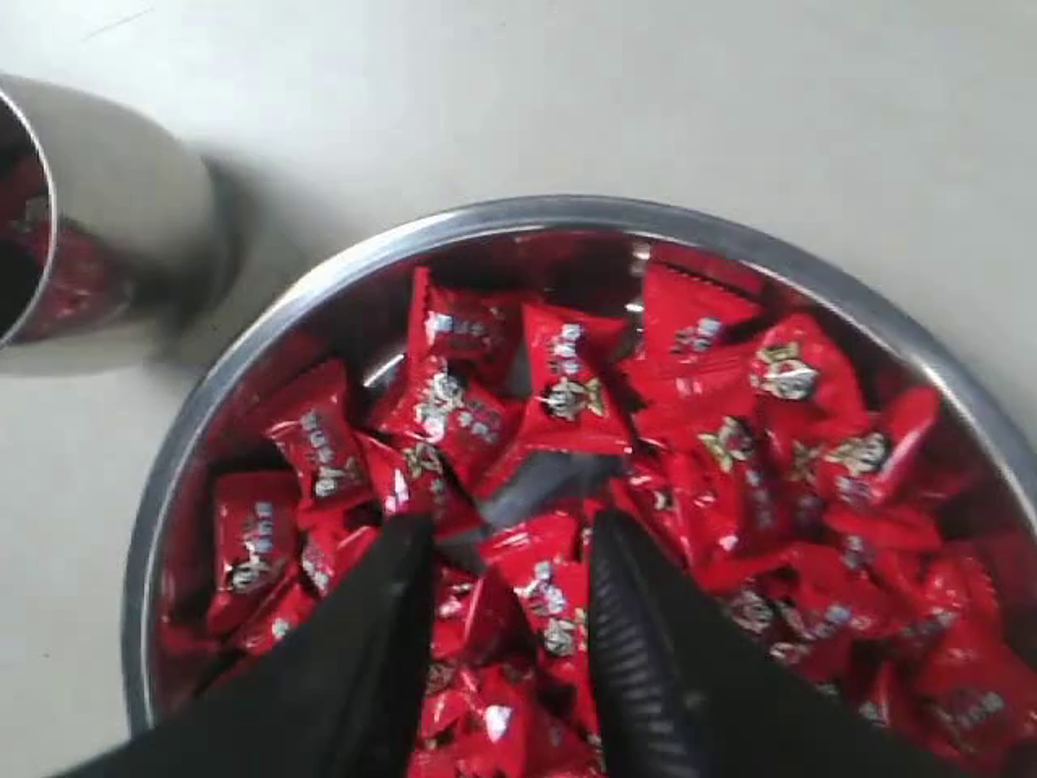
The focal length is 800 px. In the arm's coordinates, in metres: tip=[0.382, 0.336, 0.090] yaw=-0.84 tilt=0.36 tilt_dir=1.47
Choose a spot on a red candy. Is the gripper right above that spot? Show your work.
Red candy: at (303, 417)
Where the gripper would land: (588, 453)
Offset right in the image ≈ -0.075 m
Offset up in the image ≈ 0.006 m
Image right, in the arm's axes = (cos(yaw), sin(yaw)) = (cos(-0.84), sin(-0.84)) = (0.667, -0.745)
Image up, in the arm's axes = (-sin(yaw), cos(yaw)) = (0.745, 0.667)
Move = offset right × image right + offset up × image up = -0.075 × (0.667, -0.745) + 0.006 × (0.745, 0.667) = (-0.046, 0.060) m
Goal = tip + move = (0.382, 0.336) + (-0.046, 0.060) = (0.336, 0.396) m
Length of the move = √((-0.046)² + 0.060²) = 0.076 m
Lined up (within 0.02 m)? 0.076 ≥ 0.02, so no
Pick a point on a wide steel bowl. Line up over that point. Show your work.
Wide steel bowl: at (347, 308)
Where the gripper would land: (588, 453)
Offset right in the image ≈ -0.060 m
Offset up in the image ≈ 0.035 m
Image right, in the arm's axes = (cos(yaw), sin(yaw)) = (cos(-0.84), sin(-0.84)) = (0.667, -0.745)
Image up, in the arm's axes = (-sin(yaw), cos(yaw)) = (0.745, 0.667)
Move = offset right × image right + offset up × image up = -0.060 × (0.667, -0.745) + 0.035 × (0.745, 0.667) = (-0.014, 0.068) m
Goal = tip + move = (0.382, 0.336) + (-0.014, 0.068) = (0.368, 0.404) m
Length of the move = √((-0.014)² + 0.068²) = 0.069 m
Lined up to begin with (within 0.02 m)? 0.069 ≥ 0.02, so no
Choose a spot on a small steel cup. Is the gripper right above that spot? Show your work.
Small steel cup: at (114, 250)
Where the gripper would land: (588, 453)
Offset right in the image ≈ -0.101 m
Offset up in the image ≈ 0.048 m
Image right, in the arm's axes = (cos(yaw), sin(yaw)) = (cos(-0.84), sin(-0.84)) = (0.667, -0.745)
Image up, in the arm's axes = (-sin(yaw), cos(yaw)) = (0.745, 0.667)
Move = offset right × image right + offset up × image up = -0.101 × (0.667, -0.745) + 0.048 × (0.745, 0.667) = (-0.032, 0.107) m
Goal = tip + move = (0.382, 0.336) + (-0.032, 0.107) = (0.350, 0.443) m
Length of the move = √((-0.032)² + 0.107²) = 0.112 m
Lined up (within 0.02 m)? 0.112 ≥ 0.02, so no
